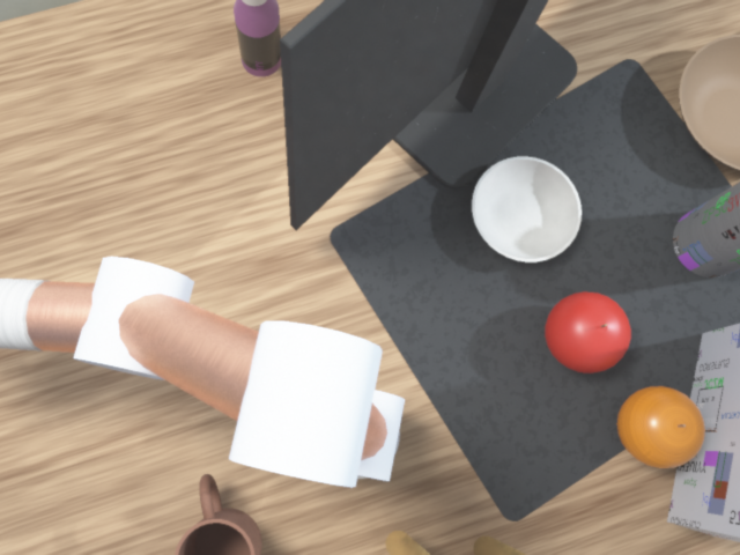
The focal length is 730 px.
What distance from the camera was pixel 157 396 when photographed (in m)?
0.73

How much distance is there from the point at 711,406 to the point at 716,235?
167 mm

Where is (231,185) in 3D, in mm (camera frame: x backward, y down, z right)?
(-789, -100, -150)

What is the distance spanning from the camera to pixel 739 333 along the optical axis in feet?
2.38

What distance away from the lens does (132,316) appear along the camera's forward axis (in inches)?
18.43

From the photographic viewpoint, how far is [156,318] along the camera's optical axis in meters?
0.45

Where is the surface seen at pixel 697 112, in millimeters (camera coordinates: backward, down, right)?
(-851, -187, 370)

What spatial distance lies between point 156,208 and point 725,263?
0.59 metres

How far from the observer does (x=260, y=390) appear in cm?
36.0

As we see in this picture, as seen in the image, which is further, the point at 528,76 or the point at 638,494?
the point at 528,76

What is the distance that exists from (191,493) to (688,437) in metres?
0.48

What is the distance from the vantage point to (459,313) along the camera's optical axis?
78.0 cm

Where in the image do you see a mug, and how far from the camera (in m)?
(220, 533), 0.706 m

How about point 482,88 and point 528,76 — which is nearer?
point 482,88

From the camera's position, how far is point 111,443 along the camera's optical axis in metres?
0.72

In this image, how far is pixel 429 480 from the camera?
2.427ft

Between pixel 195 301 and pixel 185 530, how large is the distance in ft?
0.75
